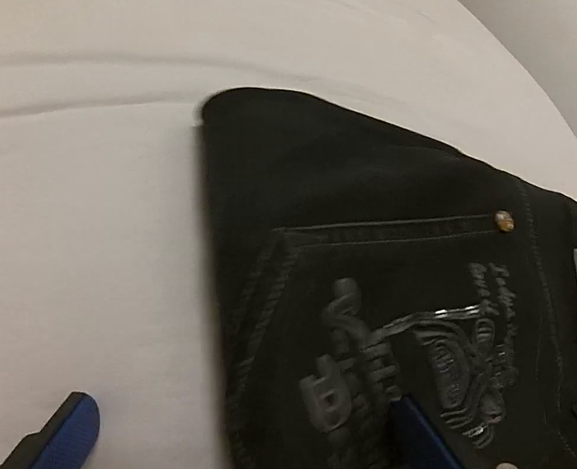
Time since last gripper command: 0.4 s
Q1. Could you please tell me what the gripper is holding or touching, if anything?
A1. Possibly the dark fabric; it's unclear

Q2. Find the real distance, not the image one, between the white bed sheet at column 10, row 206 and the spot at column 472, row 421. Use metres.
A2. about 0.212 m

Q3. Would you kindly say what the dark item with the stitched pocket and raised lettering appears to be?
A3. It appears to be a black garment, probably a pair of jeans or trousers.

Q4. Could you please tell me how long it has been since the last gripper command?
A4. 0.4 s

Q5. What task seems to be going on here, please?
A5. The gripper seems to be handling a piece of clothing, perhaps to fold it or pick it up.

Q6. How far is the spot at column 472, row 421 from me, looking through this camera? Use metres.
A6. about 0.117 m

